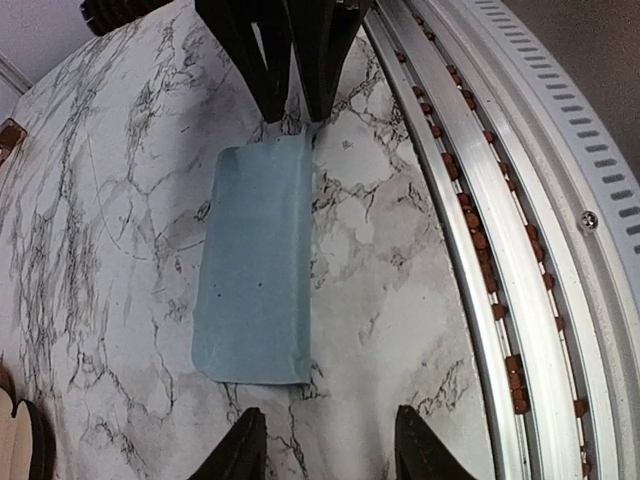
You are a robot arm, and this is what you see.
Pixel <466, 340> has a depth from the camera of 0.134 metres.
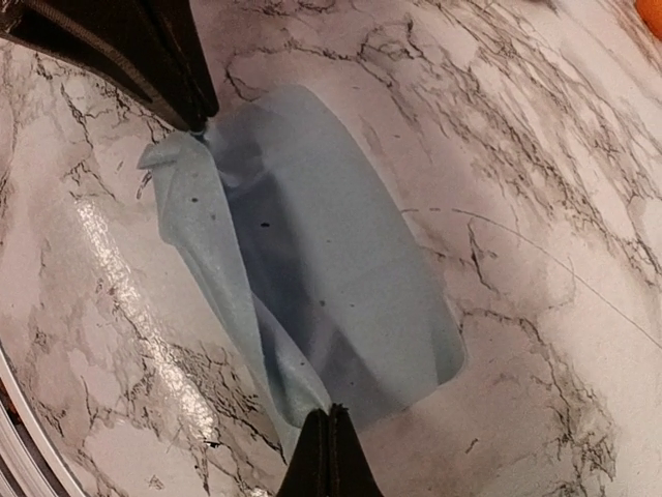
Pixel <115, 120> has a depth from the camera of 0.132 metres.
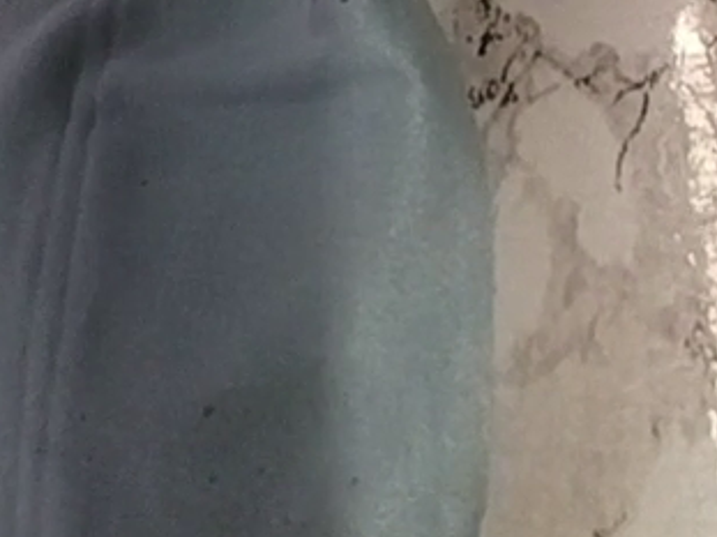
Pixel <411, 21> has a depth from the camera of 0.117 metres.
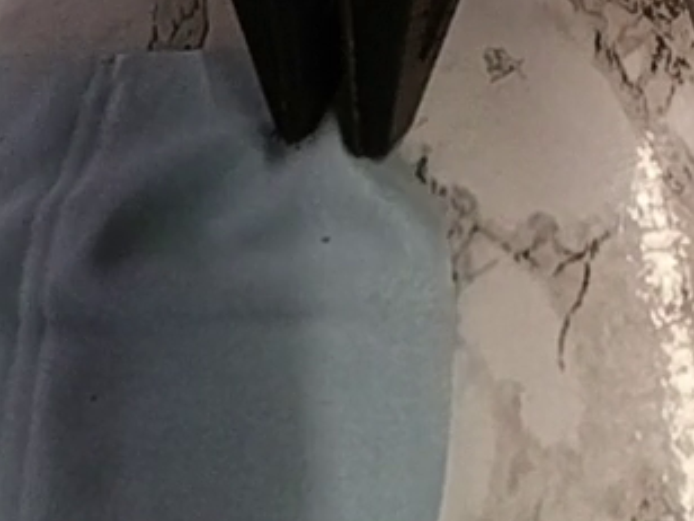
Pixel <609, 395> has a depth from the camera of 0.101 metres.
